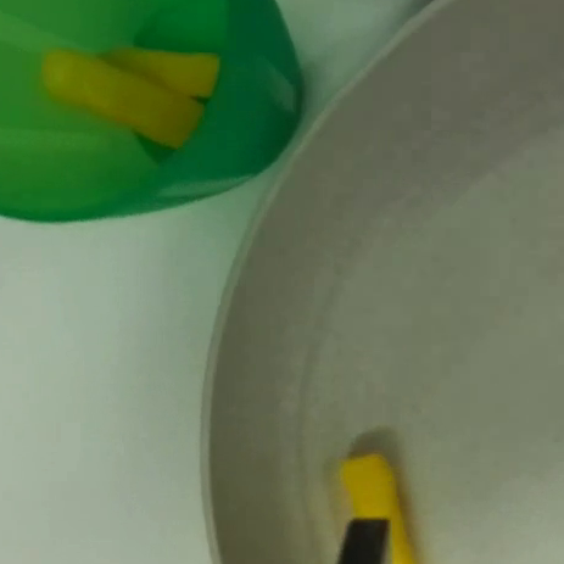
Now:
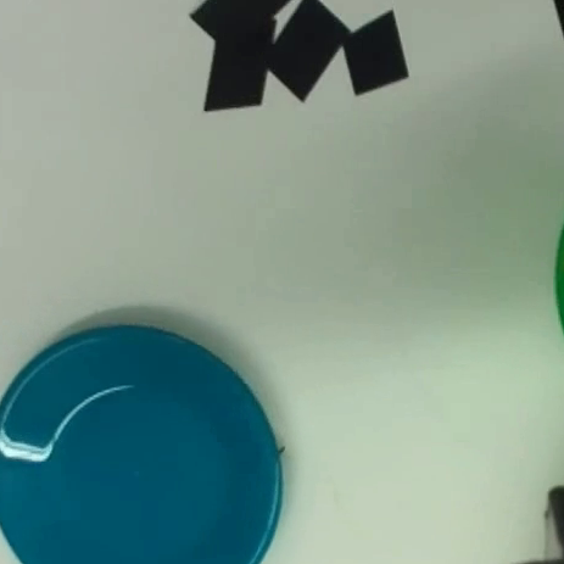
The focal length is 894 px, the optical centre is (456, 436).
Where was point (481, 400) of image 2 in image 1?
[31, 260]
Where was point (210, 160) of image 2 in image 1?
out of view
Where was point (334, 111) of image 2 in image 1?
out of view
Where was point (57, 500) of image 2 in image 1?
out of view
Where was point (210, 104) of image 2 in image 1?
out of view
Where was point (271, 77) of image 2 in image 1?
out of view
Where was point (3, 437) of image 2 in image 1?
out of view
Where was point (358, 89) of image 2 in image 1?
out of view
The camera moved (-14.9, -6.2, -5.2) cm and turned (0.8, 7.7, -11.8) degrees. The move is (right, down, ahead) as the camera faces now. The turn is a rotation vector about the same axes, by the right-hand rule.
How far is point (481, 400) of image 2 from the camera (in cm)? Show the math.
Match in image 1: (31, 260)
Lens distortion: small
Corrected for the turn = (31, 260) rotated by (-0.8, -7.7, 11.8) degrees = (-76, 158)
Disparity in x = -76 - 481 = -557 px
Pixels from centre = -76 - 456 = -532 px
Depth = (focal length * move right - pixels from centre * move ahead) / disparity = (894 * (-14.9) - (-532) * (-5.2)) / (-557) = (-13320.6 - 2766.4) / (-557) = -16087 / (-557) = 28.9 cm
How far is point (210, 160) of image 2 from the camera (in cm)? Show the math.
Match in image 1: out of view, so can't triangulate
Estimated depth ≈ 28.5 cm
